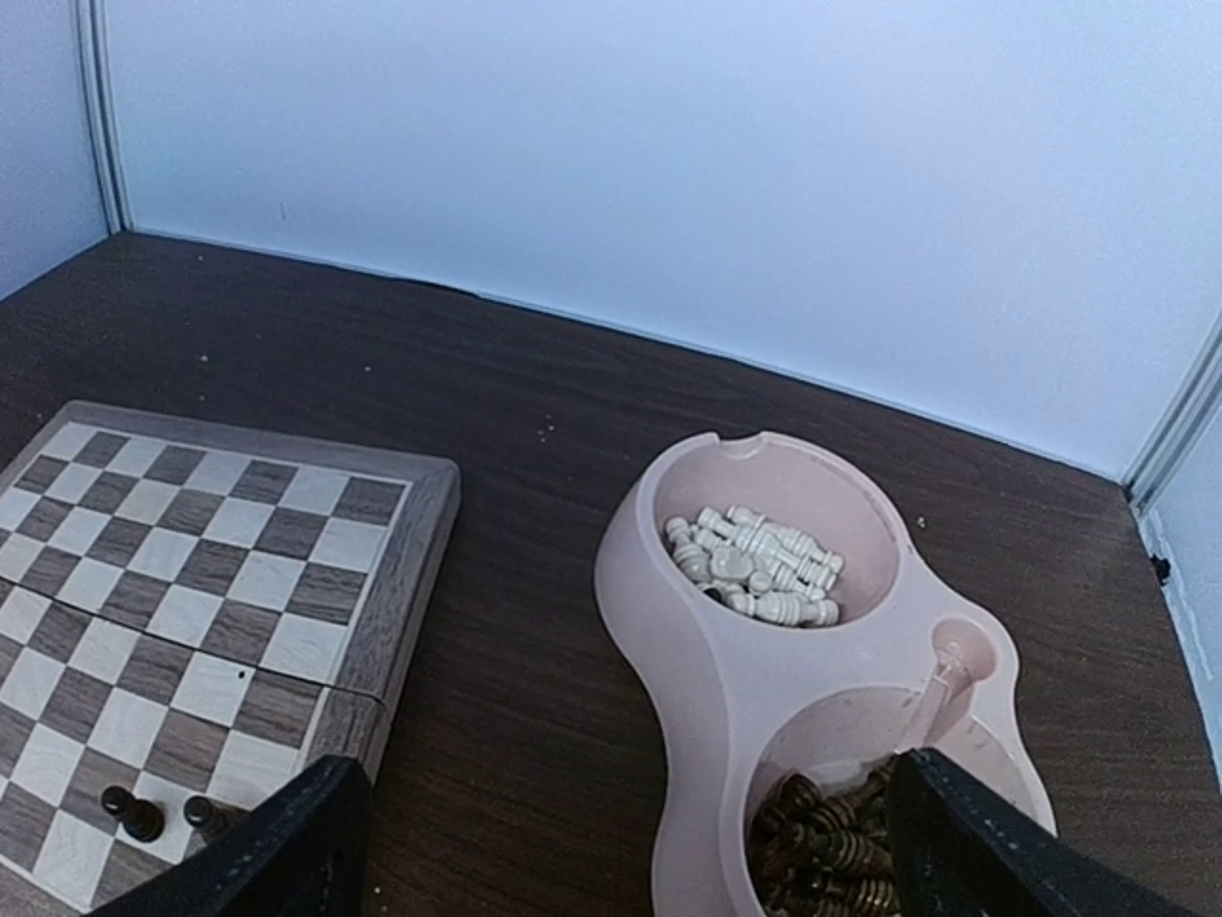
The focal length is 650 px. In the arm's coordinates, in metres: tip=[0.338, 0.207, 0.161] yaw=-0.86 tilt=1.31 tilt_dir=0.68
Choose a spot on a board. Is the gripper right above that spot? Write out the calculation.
Board: at (214, 587)
Where the gripper would land: below the image
Offset right in the image ≈ -0.173 m
Offset up in the image ≈ 0.119 m
Image right, in the arm's axes = (cos(yaw), sin(yaw)) = (cos(-0.86), sin(-0.86)) = (0.652, -0.758)
Image up, in the arm's axes = (-sin(yaw), cos(yaw)) = (0.758, 0.652)
Move = offset right × image right + offset up × image up = -0.173 × (0.652, -0.758) + 0.119 × (0.758, 0.652) = (-0.023, 0.209) m
Goal = tip + move = (0.338, 0.207) + (-0.023, 0.209) = (0.315, 0.416) m
Length of the move = √((-0.023)² + 0.209²) = 0.210 m
Lined up (within 0.02 m)? 0.210 ≥ 0.02, so no
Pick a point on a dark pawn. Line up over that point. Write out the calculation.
Dark pawn: at (142, 820)
Where the gripper would land: below the image
Offset right in the image ≈ -0.156 m
Offset up in the image ≈ 0.005 m
Image right, in the arm's axes = (cos(yaw), sin(yaw)) = (cos(-0.86), sin(-0.86)) = (0.652, -0.758)
Image up, in the arm's axes = (-sin(yaw), cos(yaw)) = (0.758, 0.652)
Move = offset right × image right + offset up × image up = -0.156 × (0.652, -0.758) + 0.005 × (0.758, 0.652) = (-0.098, 0.122) m
Goal = tip + move = (0.338, 0.207) + (-0.098, 0.122) = (0.240, 0.329) m
Length of the move = √((-0.098)² + 0.122²) = 0.156 m
Lined up to begin with (within 0.02 m)? 0.156 ≥ 0.02, so no
